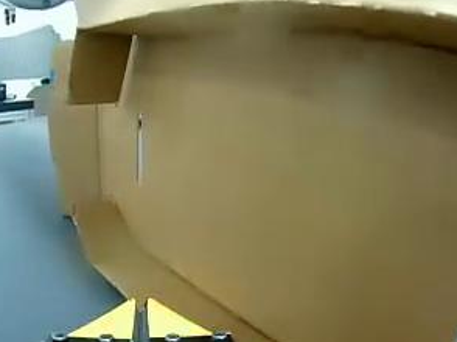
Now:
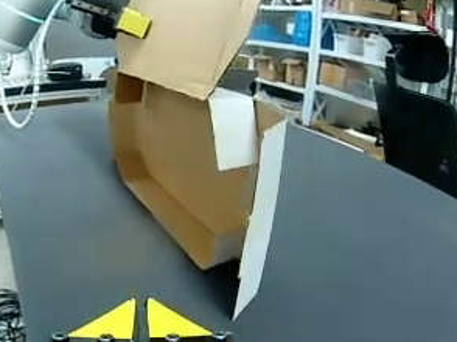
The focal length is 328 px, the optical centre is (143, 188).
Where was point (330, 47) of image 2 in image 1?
hidden
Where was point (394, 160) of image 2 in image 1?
hidden
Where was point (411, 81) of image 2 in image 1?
hidden
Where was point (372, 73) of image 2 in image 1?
hidden
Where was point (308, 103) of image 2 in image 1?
hidden
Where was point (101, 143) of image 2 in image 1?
[36, 184]
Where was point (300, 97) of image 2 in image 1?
hidden
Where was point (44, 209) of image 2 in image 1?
out of view
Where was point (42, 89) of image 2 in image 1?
out of view
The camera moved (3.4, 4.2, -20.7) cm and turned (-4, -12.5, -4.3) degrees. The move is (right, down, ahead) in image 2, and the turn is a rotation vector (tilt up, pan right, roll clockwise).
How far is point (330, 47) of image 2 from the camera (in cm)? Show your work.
Same point in image 1: hidden, so can't triangulate
Depth by eye ≈ 249.2 cm
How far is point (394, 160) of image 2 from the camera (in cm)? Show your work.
Same point in image 1: hidden, so can't triangulate
Depth by eye ≈ 88.7 cm
